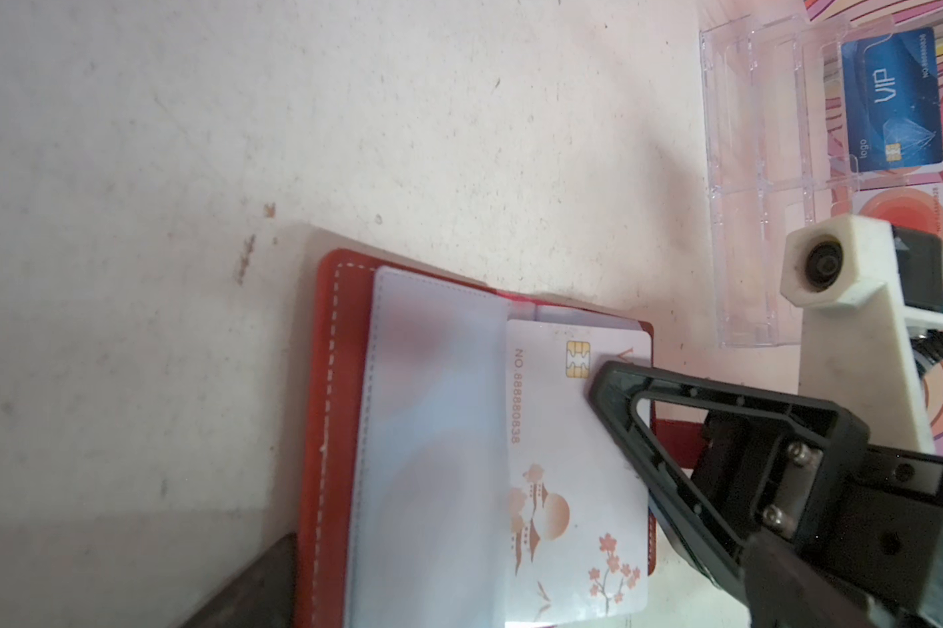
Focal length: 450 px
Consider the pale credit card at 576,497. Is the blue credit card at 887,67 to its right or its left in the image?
right
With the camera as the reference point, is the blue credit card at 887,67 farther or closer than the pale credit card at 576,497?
farther
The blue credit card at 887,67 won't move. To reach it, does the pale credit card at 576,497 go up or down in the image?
up
